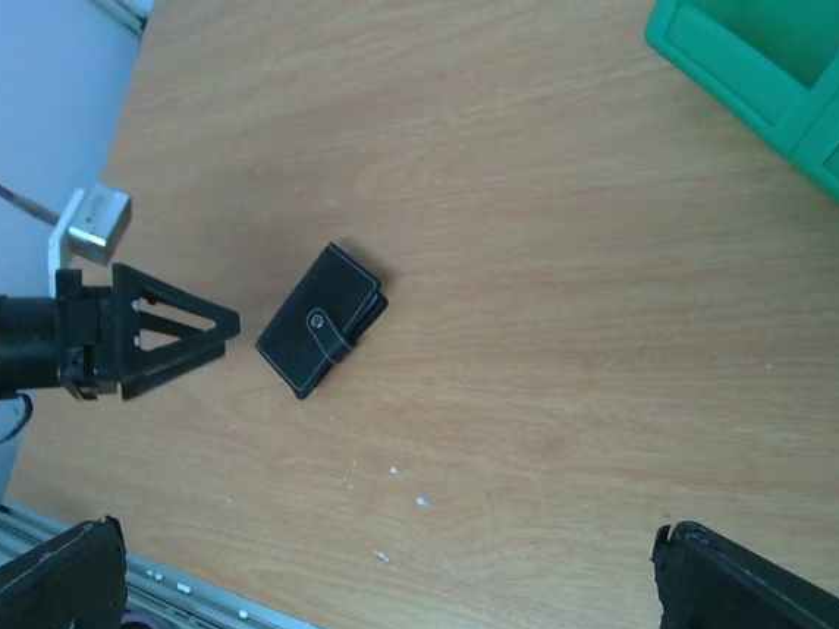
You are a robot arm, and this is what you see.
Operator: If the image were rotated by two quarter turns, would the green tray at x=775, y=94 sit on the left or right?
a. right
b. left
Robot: b. left
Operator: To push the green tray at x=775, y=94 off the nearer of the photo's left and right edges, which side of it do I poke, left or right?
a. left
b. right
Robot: a. left
